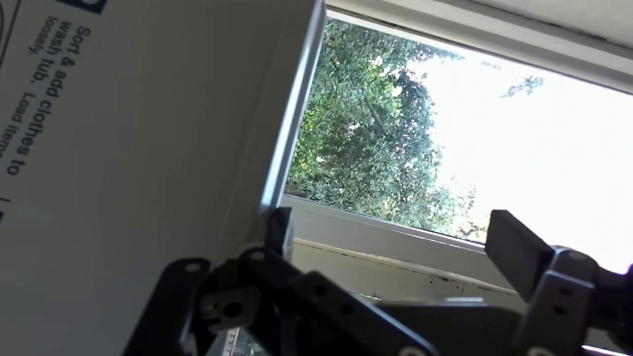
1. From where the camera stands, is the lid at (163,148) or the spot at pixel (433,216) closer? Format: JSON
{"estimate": "lid at (163,148)"}
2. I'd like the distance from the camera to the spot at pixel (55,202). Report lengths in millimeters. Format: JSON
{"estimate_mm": 152}
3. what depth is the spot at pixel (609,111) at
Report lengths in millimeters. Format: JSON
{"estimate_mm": 2578}
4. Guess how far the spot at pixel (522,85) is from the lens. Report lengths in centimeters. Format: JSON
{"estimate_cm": 260.9}
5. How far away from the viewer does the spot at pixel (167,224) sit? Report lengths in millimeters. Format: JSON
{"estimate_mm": 153}
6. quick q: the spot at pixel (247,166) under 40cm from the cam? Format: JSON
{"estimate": true}
